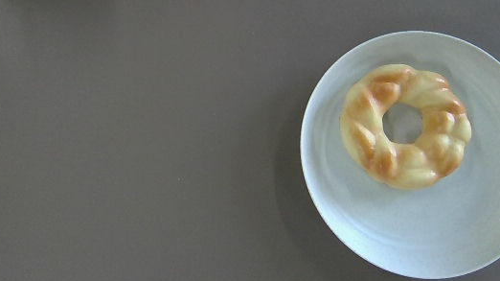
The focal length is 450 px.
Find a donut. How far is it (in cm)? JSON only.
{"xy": [405, 166], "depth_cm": 35.4}
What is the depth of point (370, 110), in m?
0.364
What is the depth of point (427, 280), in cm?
36.4
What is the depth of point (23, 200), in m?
0.388
